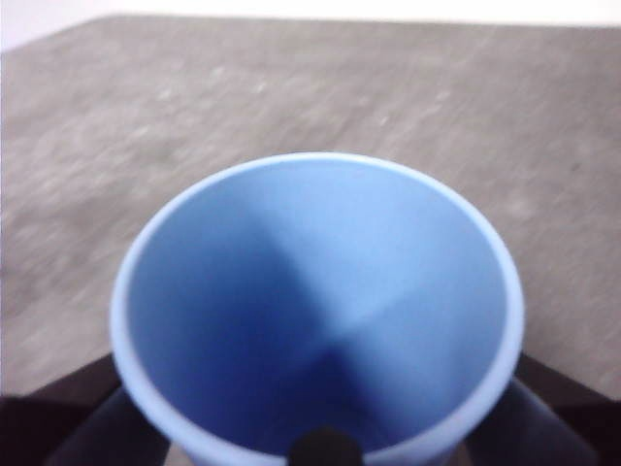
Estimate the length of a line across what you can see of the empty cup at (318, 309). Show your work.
Physical size ≈ 6.9 cm
Opposite edges: (111, 309), (523, 309)
Size in pixels = 523 − 111 = 412 px
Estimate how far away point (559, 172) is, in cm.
27.7
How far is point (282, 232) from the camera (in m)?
0.114
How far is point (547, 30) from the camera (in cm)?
46.9
